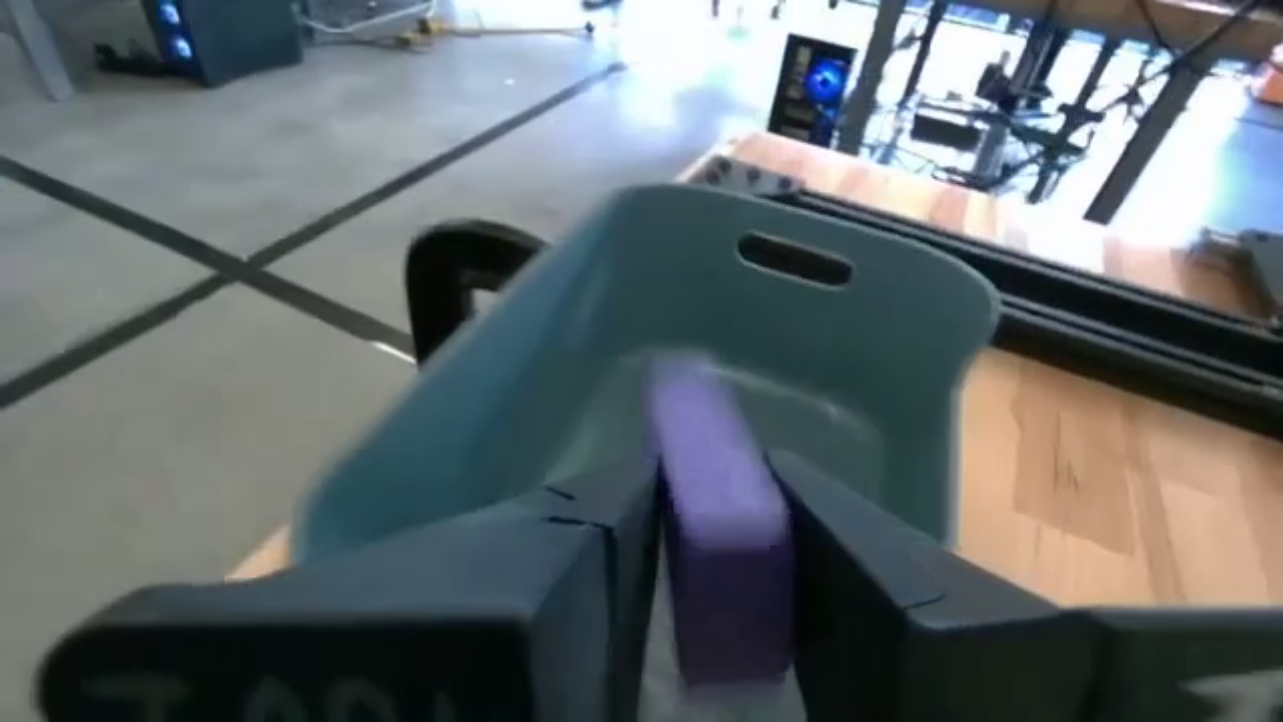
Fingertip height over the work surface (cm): 10.9
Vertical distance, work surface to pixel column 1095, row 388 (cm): 0.0
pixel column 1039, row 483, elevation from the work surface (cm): 0.0
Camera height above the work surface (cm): 19.6
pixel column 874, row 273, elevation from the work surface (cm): 6.8
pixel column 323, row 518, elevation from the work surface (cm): 8.1
